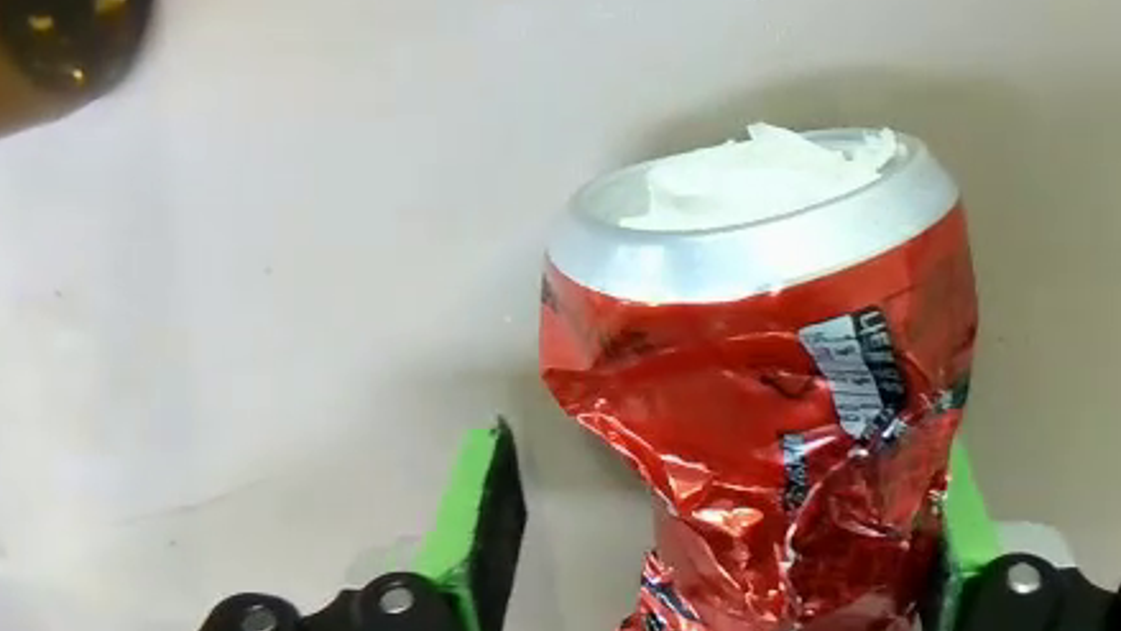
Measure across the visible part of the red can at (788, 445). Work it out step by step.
True size ≈ 4.2 cm
Edge pixels: (606, 445), (953, 445)
Size in pixels = 953 - 606 = 347 px
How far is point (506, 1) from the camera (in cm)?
14.1
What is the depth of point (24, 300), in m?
0.177
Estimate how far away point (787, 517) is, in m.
0.103
